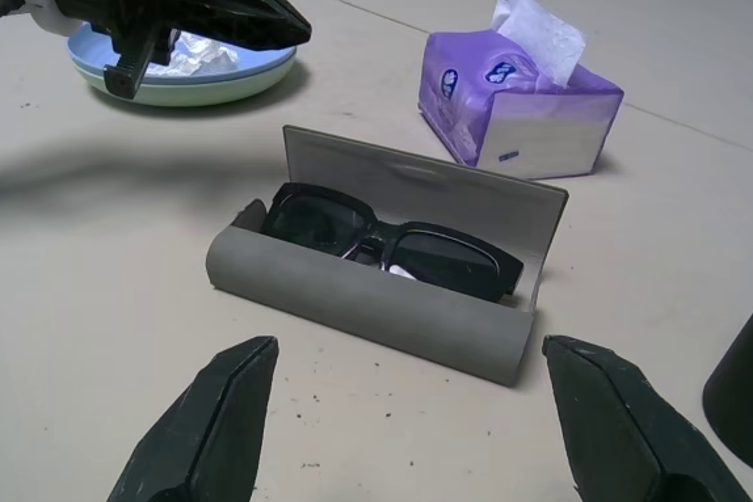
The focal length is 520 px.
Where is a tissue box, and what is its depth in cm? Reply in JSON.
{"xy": [522, 134], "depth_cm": 33.0}
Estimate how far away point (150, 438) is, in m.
0.085
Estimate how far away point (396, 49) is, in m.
0.554
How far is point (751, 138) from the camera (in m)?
0.434
